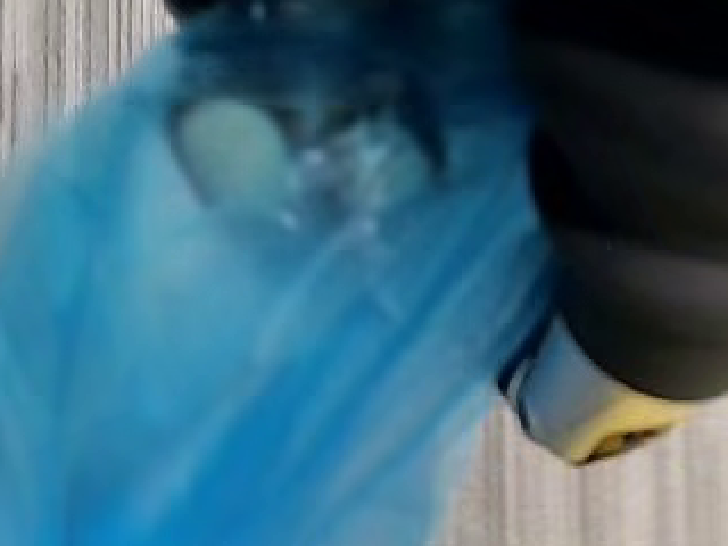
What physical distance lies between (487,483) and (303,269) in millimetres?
606

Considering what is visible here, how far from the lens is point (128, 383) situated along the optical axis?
9.9cm

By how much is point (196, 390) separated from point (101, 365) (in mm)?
13

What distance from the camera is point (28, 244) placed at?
100 mm

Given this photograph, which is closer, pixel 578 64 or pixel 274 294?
pixel 578 64

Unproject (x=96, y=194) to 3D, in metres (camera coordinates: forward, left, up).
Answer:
(0.095, 0.032, 0.009)

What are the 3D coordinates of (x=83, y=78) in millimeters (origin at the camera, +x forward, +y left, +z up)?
(634, 220, 152)

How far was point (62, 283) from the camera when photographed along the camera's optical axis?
9.9 centimetres

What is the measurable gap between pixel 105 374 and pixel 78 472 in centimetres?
1.6

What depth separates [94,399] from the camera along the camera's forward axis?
0.10 m

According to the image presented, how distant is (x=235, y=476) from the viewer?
0.10 m

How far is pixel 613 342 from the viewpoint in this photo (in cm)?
6.3

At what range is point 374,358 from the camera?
0.297 ft

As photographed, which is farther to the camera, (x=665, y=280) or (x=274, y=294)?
(x=274, y=294)

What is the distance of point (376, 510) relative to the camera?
0.330ft

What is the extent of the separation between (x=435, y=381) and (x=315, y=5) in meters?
0.04

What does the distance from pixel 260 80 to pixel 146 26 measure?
24.47 inches

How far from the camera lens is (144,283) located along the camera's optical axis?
0.10 meters

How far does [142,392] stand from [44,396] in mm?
14

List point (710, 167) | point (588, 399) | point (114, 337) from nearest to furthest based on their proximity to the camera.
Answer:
point (710, 167) → point (588, 399) → point (114, 337)

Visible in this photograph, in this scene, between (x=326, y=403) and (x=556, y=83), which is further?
(x=326, y=403)

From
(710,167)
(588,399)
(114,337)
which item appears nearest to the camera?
(710,167)

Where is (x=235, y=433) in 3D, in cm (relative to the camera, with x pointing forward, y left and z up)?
(9.7, 1.7, -2.2)
